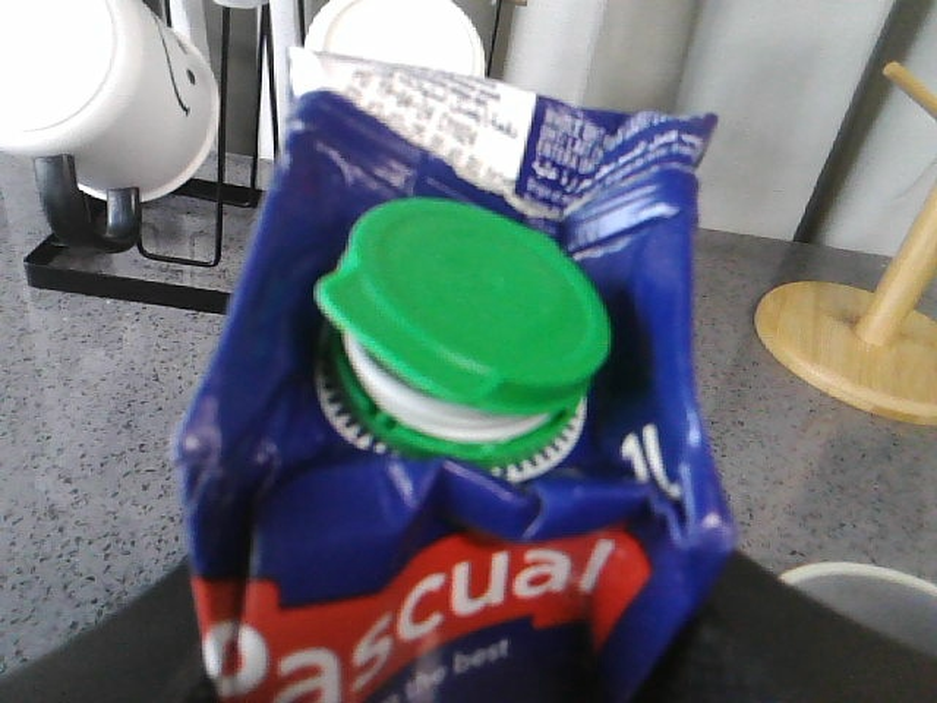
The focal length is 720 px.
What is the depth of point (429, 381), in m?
0.064
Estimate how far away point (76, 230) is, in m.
0.305
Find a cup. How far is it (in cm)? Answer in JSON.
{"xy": [889, 601], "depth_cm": 22.3}
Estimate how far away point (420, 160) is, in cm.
8.5
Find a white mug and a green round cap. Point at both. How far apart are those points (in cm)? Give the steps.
White mug: at (109, 88), depth: about 28.3 cm
Green round cap: at (460, 296), depth: about 7.0 cm
Gap across the image: about 16.5 cm
Depth gap = 28.3 - 7.0 = 21.3 cm
Total distance = sqrt(gap across the image^2 + depth gap^2) = sqrt(16.5^2 + 21.3^2) = 26.9 cm
